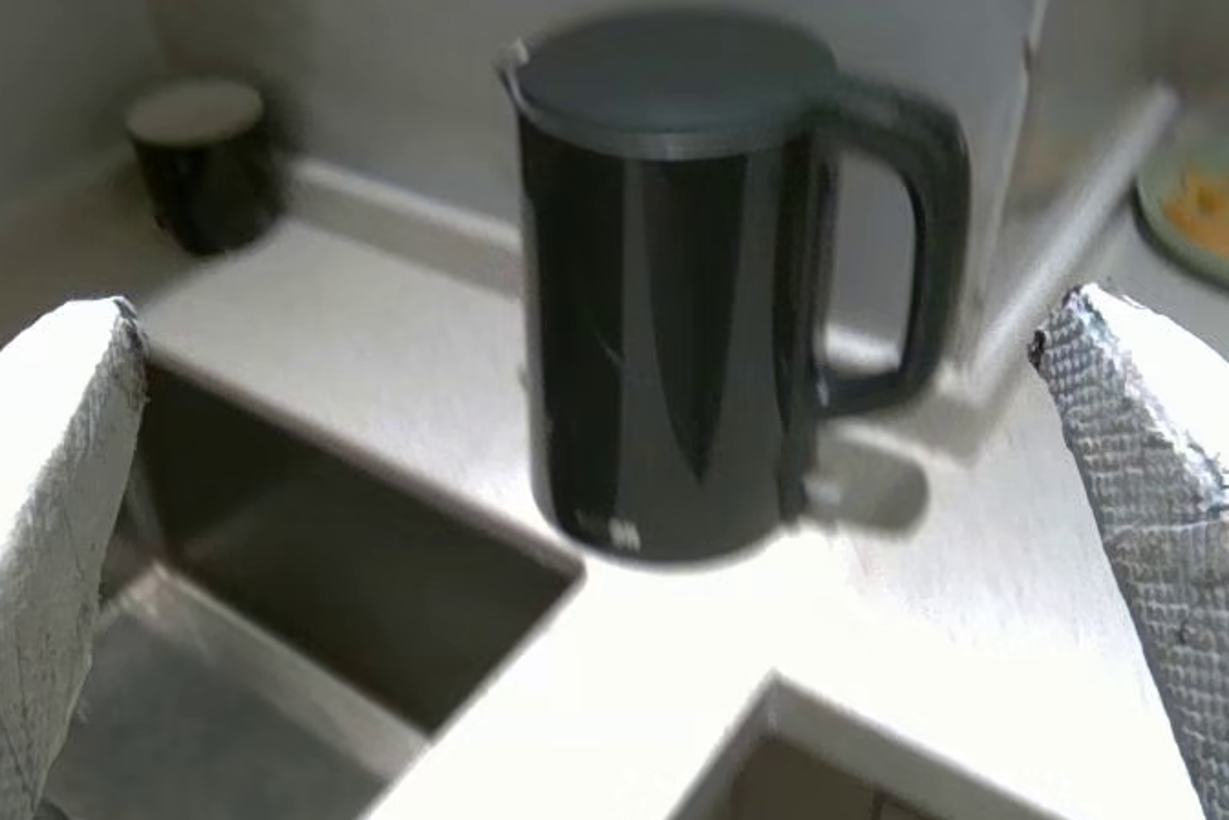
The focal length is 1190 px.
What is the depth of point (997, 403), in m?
0.592
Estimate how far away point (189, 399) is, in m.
0.703
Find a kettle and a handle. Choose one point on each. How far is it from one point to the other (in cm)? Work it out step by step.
Kettle: at (695, 114), depth ≈ 42.1 cm
Handle: at (898, 132), depth ≈ 41.6 cm
Offset across the image ≈ 7.1 cm
Depth offset = 42.1 − 41.6 = 0.5 cm
Straight-line distance = √(offset across the image² + depth offset²) = √(7.1² + 0.5²) = 7.1 cm
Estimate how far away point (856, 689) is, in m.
0.491
